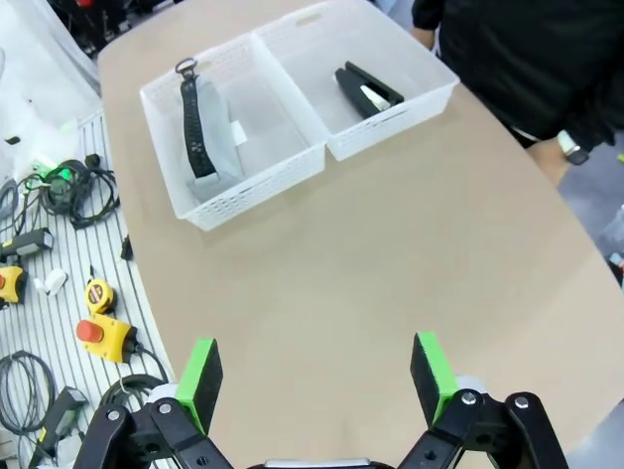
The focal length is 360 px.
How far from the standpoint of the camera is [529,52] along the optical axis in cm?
42.6

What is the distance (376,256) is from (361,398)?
0.176 meters

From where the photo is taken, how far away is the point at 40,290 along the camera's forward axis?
1.994 ft

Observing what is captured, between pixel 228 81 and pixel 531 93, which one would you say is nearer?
pixel 531 93

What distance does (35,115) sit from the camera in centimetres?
64.9

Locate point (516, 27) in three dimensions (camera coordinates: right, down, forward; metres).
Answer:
(0.304, -0.311, 0.413)

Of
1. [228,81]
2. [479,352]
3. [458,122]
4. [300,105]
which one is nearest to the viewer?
[479,352]

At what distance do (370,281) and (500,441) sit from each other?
353 mm

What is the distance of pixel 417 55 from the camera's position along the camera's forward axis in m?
0.501

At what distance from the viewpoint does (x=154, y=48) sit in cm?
70.2

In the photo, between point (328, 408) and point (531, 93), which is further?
point (531, 93)

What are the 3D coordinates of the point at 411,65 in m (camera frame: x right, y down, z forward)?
(0.160, -0.274, 0.524)

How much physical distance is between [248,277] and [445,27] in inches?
21.80

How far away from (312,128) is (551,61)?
0.376 metres

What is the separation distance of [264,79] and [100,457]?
61.9cm

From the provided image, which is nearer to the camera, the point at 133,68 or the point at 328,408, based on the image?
the point at 328,408

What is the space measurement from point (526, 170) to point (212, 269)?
1.557 ft

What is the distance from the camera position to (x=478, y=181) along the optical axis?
0.469 metres

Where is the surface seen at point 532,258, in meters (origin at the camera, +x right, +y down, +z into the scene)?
(0.293, 0.031, 0.417)

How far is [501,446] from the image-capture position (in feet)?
0.286

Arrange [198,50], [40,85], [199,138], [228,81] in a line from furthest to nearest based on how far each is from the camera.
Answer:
[40,85]
[198,50]
[228,81]
[199,138]

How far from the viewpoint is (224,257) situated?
0.479 metres

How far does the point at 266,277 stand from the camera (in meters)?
0.460
